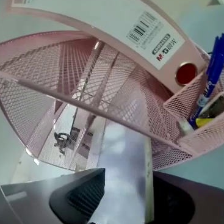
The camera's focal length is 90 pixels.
Depth-wise, of the surface at <190, 105> and the surface at <171, 167>, the nearer is the surface at <190, 105>.
The image puts the surface at <191, 174> at a depth of 3.5 in.
Looking at the surface at <131, 38> and the surface at <172, 97>, the camera sits closer to the surface at <131, 38>.
The distance between the camera and the surface at <157, 51> comes out to 3.1 in.
The distance between the camera and the surface at <154, 75> comes out to 3.8 in.
Measured in 3D, the distance from the surface at <171, 167> to the surface at <157, 51> is 7.0 in.
